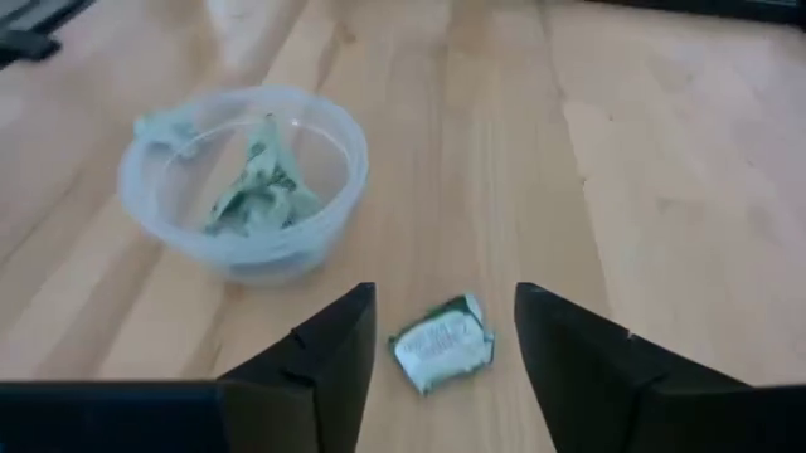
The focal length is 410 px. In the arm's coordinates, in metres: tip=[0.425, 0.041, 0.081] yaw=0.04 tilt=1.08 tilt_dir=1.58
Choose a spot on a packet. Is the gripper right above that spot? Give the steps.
Packet: at (440, 344)
Going straight down, the gripper lands at: (417, 402)
Gap right in the picture: about 0.010 m
Gap up in the picture: about 0.024 m
Picture right, in the arm's axes = (cos(yaw), sin(yaw)) = (cos(0.04), sin(0.04)) = (0.999, 0.040)
Picture up, in the arm's axes = (-sin(yaw), cos(yaw)) = (-0.040, 0.999)
Move = gap right * picture right + gap up * picture up = 0.010 * (0.999, 0.040) + 0.024 * (-0.040, 0.999) = (0.009, 0.024) m
Goal = tip + move = (0.425, 0.041) + (0.009, 0.024) = (0.434, 0.065) m
Distance to move = sqrt(0.009^2 + 0.024^2) = 0.026 m
Lined up (within 0.02 m)? 0.026 >= 0.02, so no
